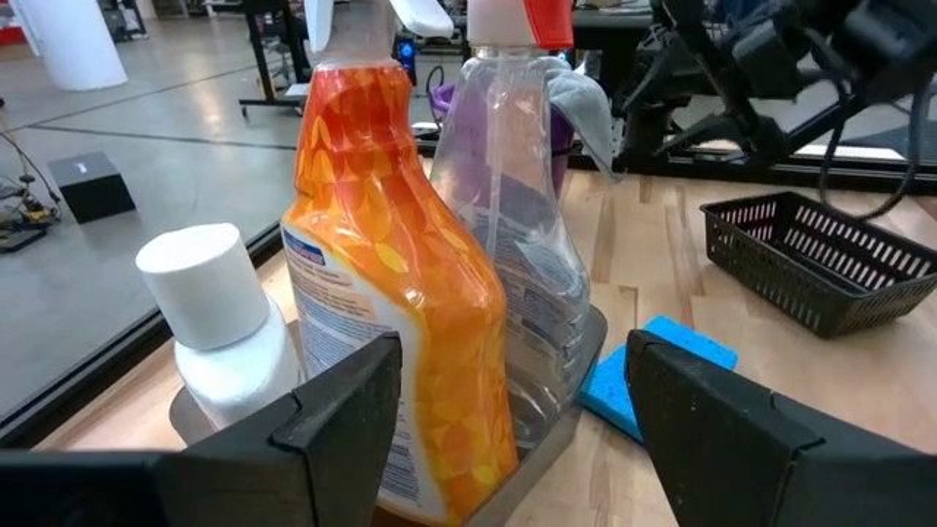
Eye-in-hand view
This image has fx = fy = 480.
| fingers-to-grey tray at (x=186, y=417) vertical offset, gripper frame (inches) | 3.7 down |
| TCP approach offset of the white bottle at (x=236, y=353) (inches) | 0.9 |
| the black basket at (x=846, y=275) along-axis distance ahead of gripper (inches) | 11.4 |
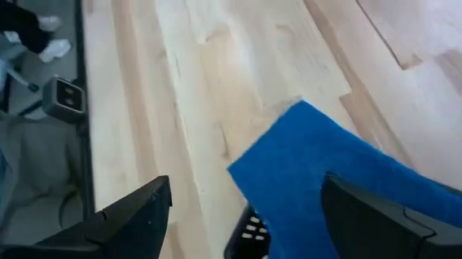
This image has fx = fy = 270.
| fingers-to-black basket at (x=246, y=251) vertical offset, gripper frame (inches) | 3.6 down |
| TCP approach offset of the black basket (inches) | 2.6 |
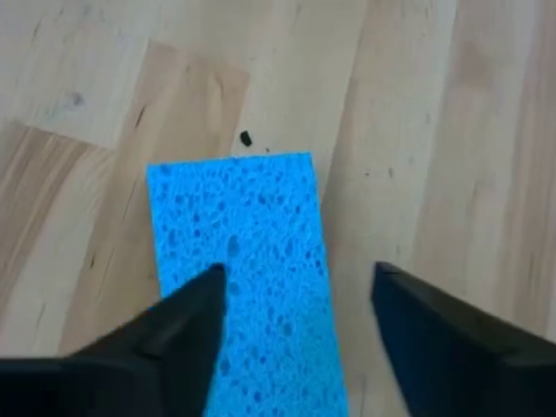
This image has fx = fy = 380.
| fingers-to-blue sponge vertical offset, gripper frame (inches) | 0.5 up |
| TCP approach offset of the blue sponge (inches) | 1.1 |
